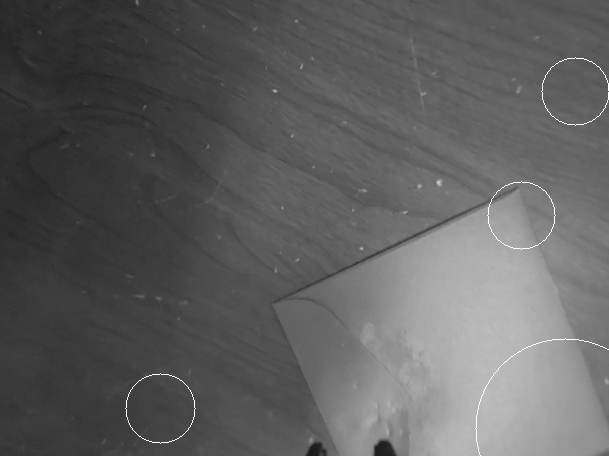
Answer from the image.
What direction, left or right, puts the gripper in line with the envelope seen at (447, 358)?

right

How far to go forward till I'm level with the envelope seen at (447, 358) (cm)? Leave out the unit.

5

